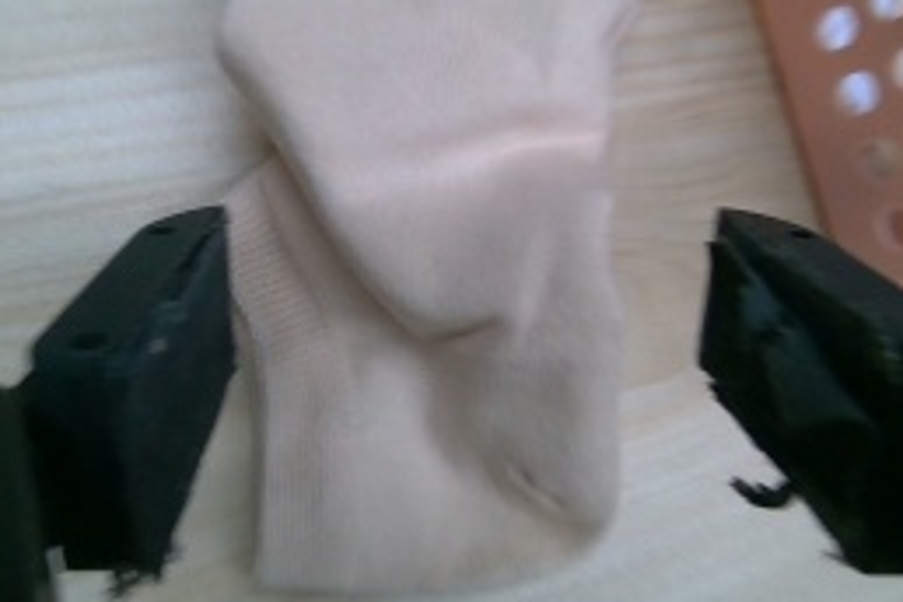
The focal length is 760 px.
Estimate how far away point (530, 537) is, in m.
0.151
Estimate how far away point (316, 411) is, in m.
0.146
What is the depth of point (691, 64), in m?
0.184
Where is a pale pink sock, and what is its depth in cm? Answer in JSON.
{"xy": [435, 204], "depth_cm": 14.0}
